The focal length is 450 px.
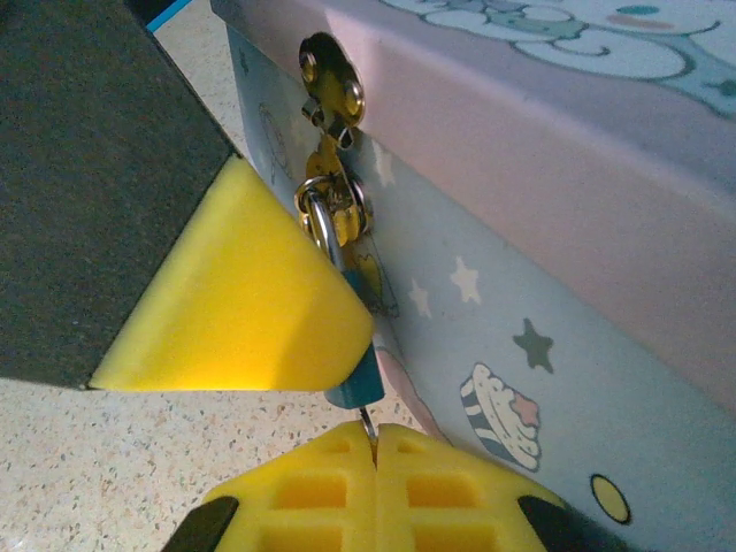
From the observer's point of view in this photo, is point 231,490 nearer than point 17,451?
Yes

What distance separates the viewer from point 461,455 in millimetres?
76

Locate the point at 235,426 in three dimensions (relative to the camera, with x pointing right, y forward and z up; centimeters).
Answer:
(-5.6, 18.8, -6.1)

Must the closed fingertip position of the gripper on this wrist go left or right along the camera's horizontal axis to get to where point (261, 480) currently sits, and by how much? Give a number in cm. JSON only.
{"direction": "left", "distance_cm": 1.8}

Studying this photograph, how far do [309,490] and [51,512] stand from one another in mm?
201

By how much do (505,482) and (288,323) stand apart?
0.133ft

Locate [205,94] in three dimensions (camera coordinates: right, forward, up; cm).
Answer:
(-13.4, 36.6, 15.2)

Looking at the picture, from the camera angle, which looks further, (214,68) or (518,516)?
(214,68)

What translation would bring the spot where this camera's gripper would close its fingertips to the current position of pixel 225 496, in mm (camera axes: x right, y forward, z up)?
(-22, -28, 3)

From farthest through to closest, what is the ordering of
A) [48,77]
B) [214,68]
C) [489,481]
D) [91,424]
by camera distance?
[214,68], [91,424], [489,481], [48,77]

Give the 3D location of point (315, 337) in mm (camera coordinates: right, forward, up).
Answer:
(-9, 72, -9)

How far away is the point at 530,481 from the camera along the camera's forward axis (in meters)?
0.067

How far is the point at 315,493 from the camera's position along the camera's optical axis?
73 millimetres

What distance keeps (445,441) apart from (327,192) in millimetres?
54

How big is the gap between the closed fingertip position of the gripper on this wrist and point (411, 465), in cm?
2.1

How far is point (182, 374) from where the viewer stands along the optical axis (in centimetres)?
6.1

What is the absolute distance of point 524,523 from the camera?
5.7 centimetres

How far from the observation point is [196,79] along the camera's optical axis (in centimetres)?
38.9

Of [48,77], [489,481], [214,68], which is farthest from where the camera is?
[214,68]

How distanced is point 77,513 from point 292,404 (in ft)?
0.368

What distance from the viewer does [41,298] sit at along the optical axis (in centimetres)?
5.4

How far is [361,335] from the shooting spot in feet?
0.255

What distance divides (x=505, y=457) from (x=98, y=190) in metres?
0.069

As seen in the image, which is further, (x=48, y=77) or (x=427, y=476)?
(x=427, y=476)

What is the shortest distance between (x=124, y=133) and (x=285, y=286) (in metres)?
0.028

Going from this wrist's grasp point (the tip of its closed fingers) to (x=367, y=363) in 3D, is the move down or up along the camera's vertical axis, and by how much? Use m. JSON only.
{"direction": "up", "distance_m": 0.019}

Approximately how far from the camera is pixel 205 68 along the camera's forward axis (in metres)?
0.394
